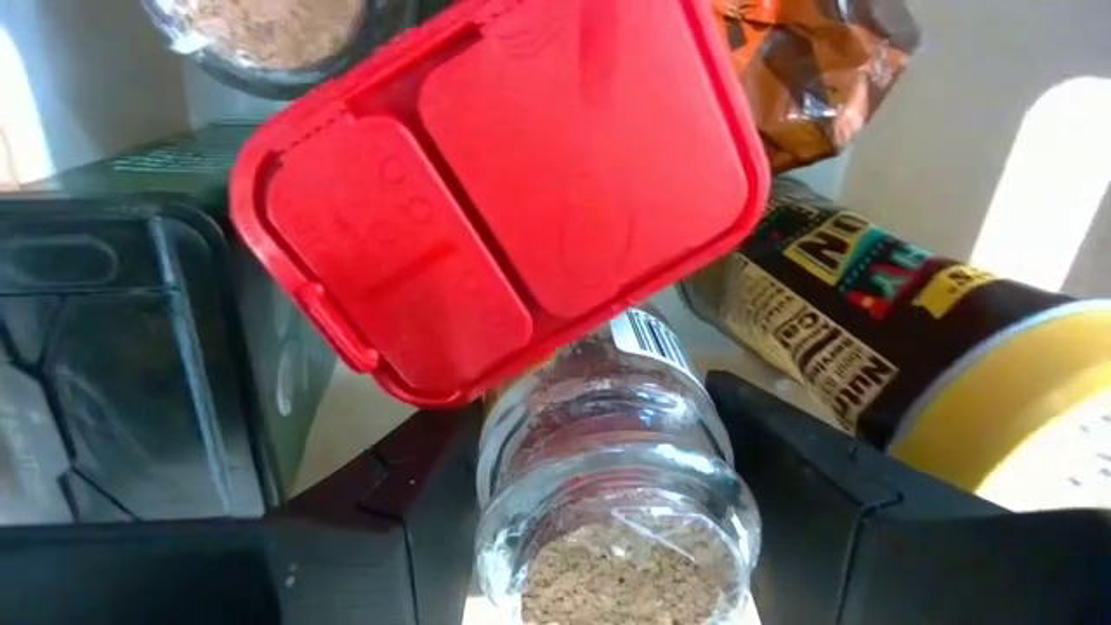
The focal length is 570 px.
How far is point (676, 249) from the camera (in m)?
0.072
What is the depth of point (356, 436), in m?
0.177
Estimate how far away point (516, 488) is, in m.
0.071
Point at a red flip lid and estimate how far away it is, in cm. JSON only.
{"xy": [504, 191], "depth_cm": 6.7}
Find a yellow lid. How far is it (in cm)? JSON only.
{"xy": [1014, 403], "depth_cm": 7.7}
